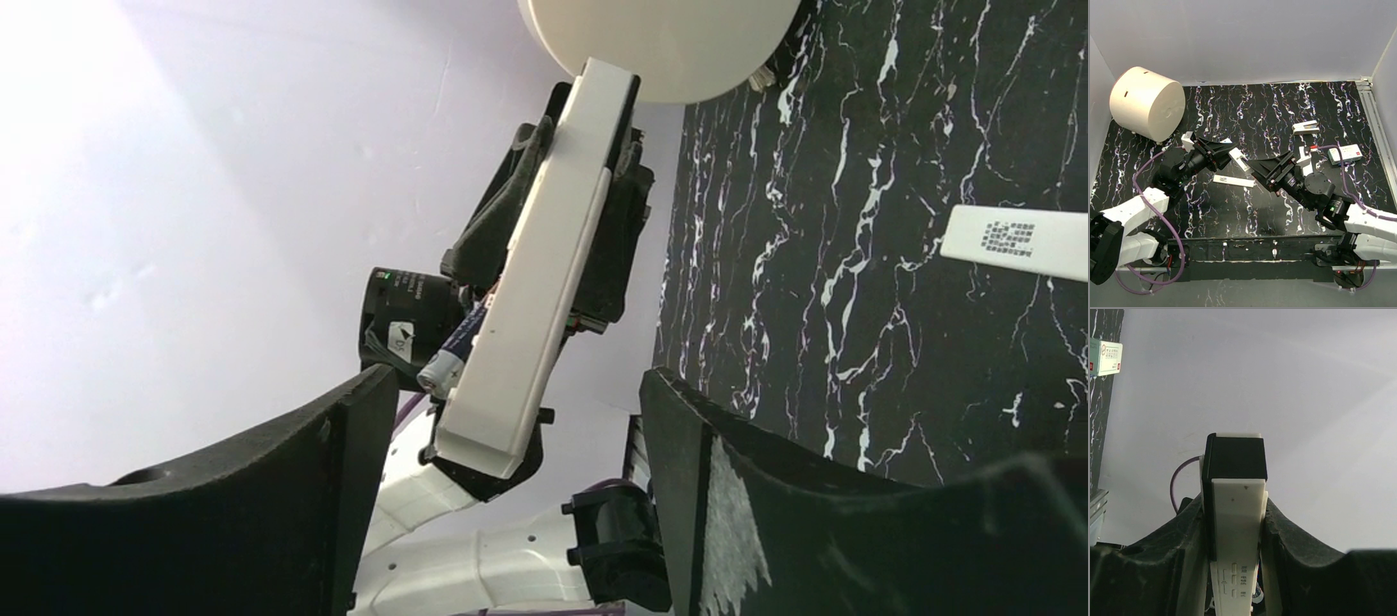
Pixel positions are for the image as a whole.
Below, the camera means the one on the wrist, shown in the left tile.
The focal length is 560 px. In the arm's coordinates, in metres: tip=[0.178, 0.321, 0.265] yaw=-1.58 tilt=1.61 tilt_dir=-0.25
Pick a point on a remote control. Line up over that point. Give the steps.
Remote control: at (551, 244)
Where the gripper would land: (515, 379)
Gap right in the picture ≈ 0.024 m
Gap up in the picture ≈ 0.033 m
Picture right, in the arm's axes = (cos(yaw), sin(yaw)) = (cos(-1.58), sin(-1.58)) = (-0.009, -1.000)
Picture up, in the arm's axes = (-sin(yaw), cos(yaw)) = (1.000, -0.009)
Move = gap right × picture right + gap up × picture up = 0.024 × (-0.009, -1.000) + 0.033 × (1.000, -0.009) = (0.033, -0.024) m
Target = tip + move = (0.178, 0.321) + (0.033, -0.024) = (0.211, 0.297) m
Distance to move = √(0.033² + (-0.024)²) = 0.041 m
Lined up to begin with (within 0.02 m)? 0.041 ≥ 0.02, so no
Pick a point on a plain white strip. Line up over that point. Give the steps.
Plain white strip: at (1014, 240)
Where the gripper would land: (515, 379)
Gap right in the picture ≈ 0.014 m
Gap up in the picture ≈ 0.125 m
Picture right, in the arm's axes = (cos(yaw), sin(yaw)) = (cos(-1.58), sin(-1.58)) = (-0.009, -1.000)
Picture up, in the arm's axes = (-sin(yaw), cos(yaw)) = (1.000, -0.009)
Move = gap right × picture right + gap up × picture up = 0.014 × (-0.009, -1.000) + 0.125 × (1.000, -0.009) = (0.125, -0.015) m
Target = tip + move = (0.178, 0.321) + (0.125, -0.015) = (0.303, 0.306) m
Distance to move = √(0.125² + (-0.015)²) = 0.126 m
Lined up to begin with (within 0.02 m)? 0.126 ≥ 0.02, so no
